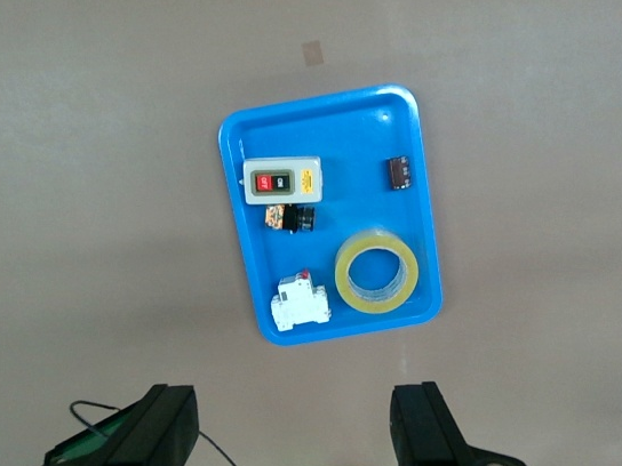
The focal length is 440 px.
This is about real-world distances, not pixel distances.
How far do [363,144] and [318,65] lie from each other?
11.9 cm

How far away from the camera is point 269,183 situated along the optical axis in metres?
0.570

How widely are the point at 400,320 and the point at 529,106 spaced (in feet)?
1.124

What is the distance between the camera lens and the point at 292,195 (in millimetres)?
574

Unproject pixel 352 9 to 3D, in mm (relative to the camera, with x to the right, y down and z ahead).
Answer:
(54, -290, 575)

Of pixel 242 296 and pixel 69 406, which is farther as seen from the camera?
pixel 69 406

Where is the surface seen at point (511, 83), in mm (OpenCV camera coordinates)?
(269, -200, 587)

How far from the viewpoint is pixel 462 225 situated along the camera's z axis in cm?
62.7

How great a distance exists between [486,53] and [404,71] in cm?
11.1

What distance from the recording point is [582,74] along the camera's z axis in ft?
1.909

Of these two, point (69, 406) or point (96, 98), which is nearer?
point (96, 98)

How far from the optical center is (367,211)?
2.057 feet

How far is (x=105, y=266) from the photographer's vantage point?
0.653 metres

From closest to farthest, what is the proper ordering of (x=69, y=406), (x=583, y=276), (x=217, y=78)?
(x=217, y=78), (x=583, y=276), (x=69, y=406)

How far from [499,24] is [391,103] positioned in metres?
0.172

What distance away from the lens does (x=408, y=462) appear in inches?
5.63

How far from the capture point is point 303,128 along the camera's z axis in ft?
1.989

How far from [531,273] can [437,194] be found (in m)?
0.185

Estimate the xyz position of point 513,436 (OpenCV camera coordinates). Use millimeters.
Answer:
(326, 328, 692)

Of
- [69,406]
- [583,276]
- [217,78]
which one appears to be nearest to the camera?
[217,78]

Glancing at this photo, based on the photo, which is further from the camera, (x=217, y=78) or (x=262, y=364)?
(x=262, y=364)

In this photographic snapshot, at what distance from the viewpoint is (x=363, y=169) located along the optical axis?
615 millimetres

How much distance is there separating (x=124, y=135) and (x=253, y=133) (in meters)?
0.178
